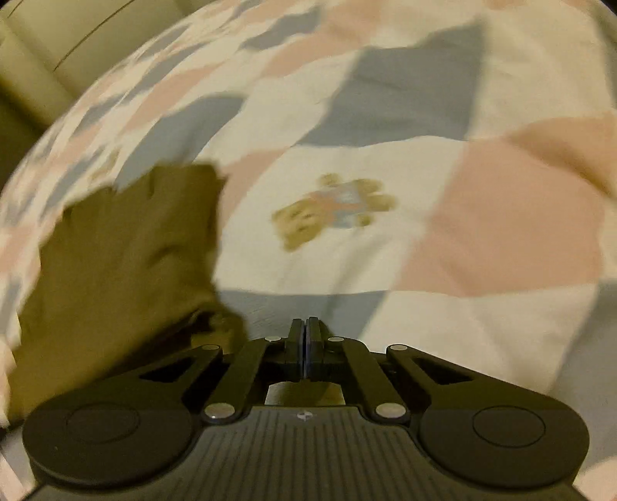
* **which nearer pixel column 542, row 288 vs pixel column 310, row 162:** pixel column 542, row 288
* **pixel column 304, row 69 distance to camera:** 10 inches
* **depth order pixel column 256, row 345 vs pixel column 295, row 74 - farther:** pixel column 295, row 74
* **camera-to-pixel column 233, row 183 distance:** 9 inches
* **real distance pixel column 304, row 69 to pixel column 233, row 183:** 6 inches
